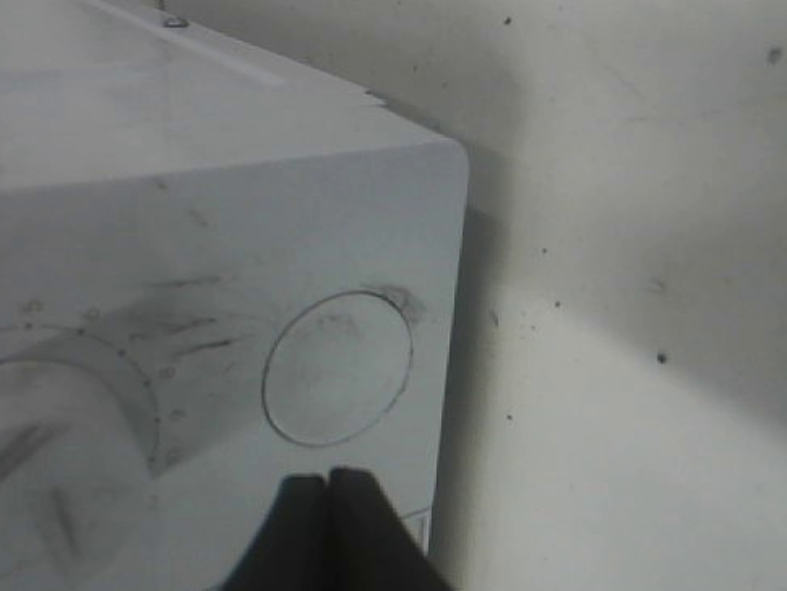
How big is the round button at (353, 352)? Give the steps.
Physical span ≈ 3.5 cm
Edge pixels: (277, 429), (397, 309)
Span in the image = sqrt((397 - 277)^2 + (429 - 309)^2) = 170 px
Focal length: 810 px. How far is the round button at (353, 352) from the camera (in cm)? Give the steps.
Depth = focal length * physical span / span in the image = 810 * 3.5 / 170 = 16.7 cm
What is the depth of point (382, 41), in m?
0.216
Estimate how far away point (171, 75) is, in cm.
20.1
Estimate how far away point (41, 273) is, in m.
0.129
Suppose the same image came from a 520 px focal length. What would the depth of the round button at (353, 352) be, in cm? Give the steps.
Depth = focal length * physical span / span in the image = 520 * 3.5 / 170 = 10.7 cm
